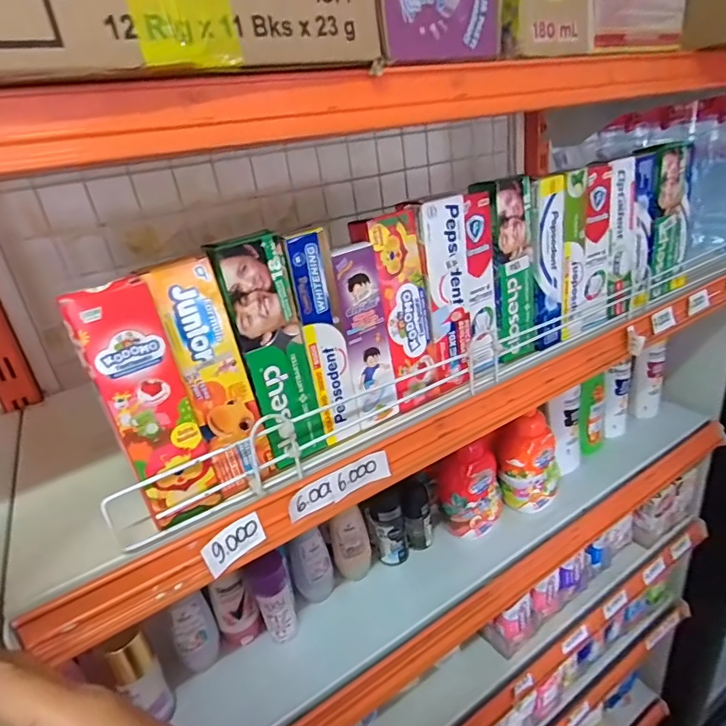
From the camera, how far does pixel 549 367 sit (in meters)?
0.474

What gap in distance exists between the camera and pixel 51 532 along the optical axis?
0.333 meters

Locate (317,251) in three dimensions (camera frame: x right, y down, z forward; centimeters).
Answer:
(-3.2, -7.7, 32.3)

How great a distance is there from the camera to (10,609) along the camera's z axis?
273 mm

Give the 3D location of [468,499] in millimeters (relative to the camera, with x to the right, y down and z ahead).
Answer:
(125, 163, 570)

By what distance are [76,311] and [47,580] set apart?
176 mm

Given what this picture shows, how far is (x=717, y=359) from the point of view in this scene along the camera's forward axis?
762 millimetres

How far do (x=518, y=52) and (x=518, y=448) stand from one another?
0.424 meters

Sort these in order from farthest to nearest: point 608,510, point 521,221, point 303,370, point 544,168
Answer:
point 544,168, point 608,510, point 521,221, point 303,370

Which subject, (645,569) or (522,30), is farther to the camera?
(645,569)

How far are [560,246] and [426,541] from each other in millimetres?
374

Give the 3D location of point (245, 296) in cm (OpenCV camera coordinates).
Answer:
(-7.7, -4.4, 30.8)

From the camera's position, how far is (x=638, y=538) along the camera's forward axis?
2.667 feet

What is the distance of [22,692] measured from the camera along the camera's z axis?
0.185m

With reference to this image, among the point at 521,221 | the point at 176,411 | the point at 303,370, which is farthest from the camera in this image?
the point at 521,221

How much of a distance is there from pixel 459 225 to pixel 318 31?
183 mm

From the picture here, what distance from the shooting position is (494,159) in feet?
2.900

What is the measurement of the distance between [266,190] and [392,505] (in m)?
0.447

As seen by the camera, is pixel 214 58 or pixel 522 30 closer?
pixel 214 58

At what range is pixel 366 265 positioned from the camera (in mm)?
355

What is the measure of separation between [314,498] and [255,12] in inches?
11.79

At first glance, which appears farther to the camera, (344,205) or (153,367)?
(344,205)

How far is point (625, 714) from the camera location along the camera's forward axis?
3.573ft
